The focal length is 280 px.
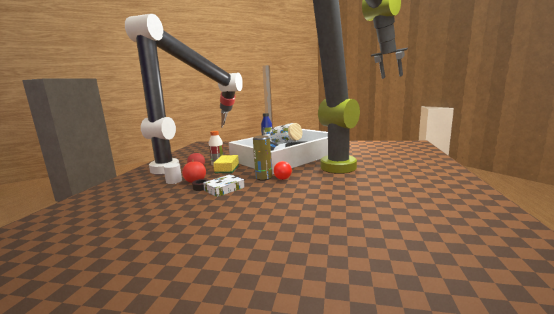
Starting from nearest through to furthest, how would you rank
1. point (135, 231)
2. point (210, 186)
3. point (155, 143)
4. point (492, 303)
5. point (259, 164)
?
point (492, 303) < point (135, 231) < point (210, 186) < point (259, 164) < point (155, 143)

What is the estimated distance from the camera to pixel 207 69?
3.643 feet

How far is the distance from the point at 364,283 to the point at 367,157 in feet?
2.333

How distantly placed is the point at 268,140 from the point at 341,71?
0.294 m

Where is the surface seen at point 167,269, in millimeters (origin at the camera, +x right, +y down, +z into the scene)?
(-184, 188, 472)

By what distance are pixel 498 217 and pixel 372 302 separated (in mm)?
394

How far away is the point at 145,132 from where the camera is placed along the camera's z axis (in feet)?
3.170

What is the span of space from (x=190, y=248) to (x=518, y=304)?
19.85 inches

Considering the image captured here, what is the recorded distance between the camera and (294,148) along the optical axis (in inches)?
38.49

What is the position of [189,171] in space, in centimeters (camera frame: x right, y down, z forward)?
(-26.4, 4.4, 84.9)

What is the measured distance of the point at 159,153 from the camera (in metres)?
0.985

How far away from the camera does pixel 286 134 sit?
1.093 metres

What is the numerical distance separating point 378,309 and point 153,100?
882 millimetres

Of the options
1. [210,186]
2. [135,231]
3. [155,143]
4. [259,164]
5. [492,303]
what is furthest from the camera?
[155,143]

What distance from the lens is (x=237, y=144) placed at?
1054 mm

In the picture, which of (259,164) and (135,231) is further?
(259,164)

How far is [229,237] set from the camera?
55.8cm

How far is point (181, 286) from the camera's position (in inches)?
16.87

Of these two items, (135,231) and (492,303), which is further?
(135,231)

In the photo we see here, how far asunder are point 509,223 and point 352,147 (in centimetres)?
70.7

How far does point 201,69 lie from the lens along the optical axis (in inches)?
43.35

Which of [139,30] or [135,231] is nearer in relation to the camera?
[135,231]

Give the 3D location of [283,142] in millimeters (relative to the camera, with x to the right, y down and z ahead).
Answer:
(25, -60, 1139)
